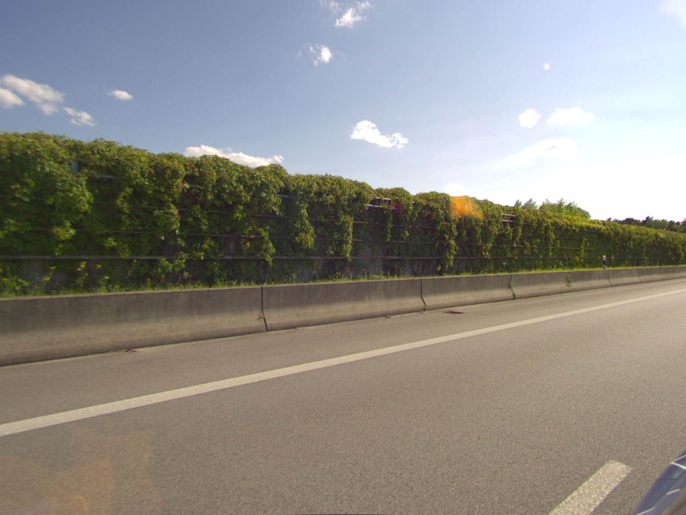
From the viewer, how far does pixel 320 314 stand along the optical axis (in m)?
9.28

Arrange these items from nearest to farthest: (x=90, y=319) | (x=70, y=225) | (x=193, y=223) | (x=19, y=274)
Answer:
1. (x=90, y=319)
2. (x=19, y=274)
3. (x=70, y=225)
4. (x=193, y=223)

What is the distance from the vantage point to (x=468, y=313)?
11031 millimetres

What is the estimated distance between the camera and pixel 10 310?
232 inches

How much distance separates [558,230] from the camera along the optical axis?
845 inches

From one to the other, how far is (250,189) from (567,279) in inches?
561

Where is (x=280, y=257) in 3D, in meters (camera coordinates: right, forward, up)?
(-1.58, 10.75, 0.01)

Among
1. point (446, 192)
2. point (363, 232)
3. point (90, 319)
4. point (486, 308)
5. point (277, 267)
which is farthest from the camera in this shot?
point (446, 192)

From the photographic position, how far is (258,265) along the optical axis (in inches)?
417

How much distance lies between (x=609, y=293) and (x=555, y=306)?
6533 millimetres

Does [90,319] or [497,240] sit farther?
[497,240]

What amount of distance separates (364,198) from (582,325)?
20.7 ft

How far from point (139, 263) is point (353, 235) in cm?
605

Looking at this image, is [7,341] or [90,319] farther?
[90,319]

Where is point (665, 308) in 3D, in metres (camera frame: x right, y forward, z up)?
(9.20, 12.15, -1.39)

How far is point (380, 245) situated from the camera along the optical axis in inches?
529

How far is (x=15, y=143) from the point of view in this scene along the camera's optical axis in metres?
7.12

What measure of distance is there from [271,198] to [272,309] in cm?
288

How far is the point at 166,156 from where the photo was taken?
897 cm

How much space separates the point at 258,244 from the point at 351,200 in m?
3.04

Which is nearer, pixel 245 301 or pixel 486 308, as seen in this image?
pixel 245 301

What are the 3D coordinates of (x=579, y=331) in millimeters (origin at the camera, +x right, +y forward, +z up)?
(4658, 8413, -1404)

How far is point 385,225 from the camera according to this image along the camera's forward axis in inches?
521
